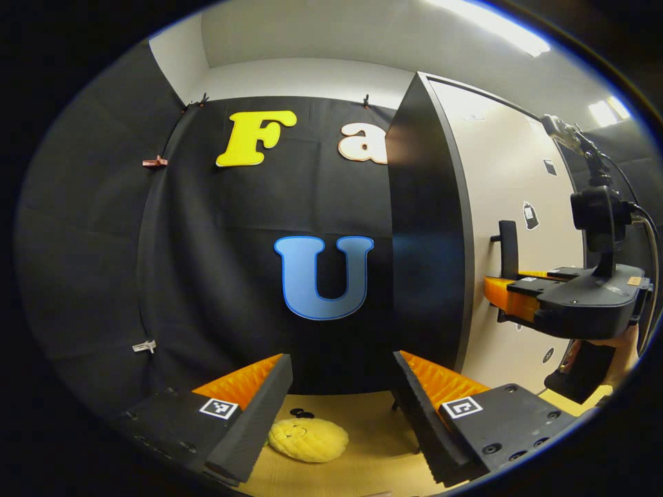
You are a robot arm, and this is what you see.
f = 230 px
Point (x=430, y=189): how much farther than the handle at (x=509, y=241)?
120mm
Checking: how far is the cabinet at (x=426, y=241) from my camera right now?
352mm
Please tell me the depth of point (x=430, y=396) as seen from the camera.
77mm
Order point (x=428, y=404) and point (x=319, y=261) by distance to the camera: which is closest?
point (x=428, y=404)
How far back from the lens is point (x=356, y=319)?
684mm
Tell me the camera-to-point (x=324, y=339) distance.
664mm
